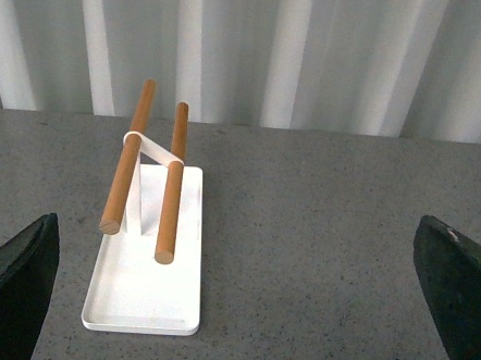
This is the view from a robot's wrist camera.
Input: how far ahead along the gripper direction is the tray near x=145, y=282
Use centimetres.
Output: 22.7
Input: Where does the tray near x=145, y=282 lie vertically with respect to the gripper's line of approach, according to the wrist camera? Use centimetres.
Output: down by 26.8
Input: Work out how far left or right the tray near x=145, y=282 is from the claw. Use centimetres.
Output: left by 5.6
